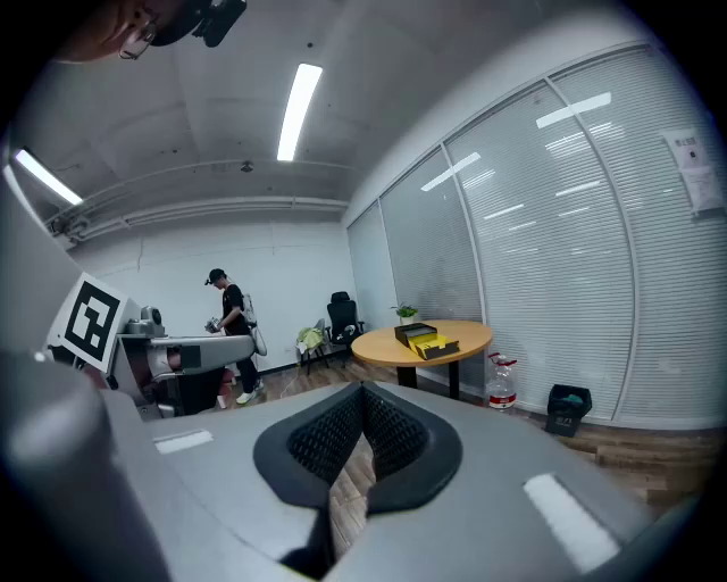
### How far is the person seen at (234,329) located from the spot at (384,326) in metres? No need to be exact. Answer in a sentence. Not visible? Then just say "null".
My estimate is 2.0 m.

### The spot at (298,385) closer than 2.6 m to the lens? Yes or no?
yes

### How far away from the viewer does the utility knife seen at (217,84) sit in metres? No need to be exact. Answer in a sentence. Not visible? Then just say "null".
null

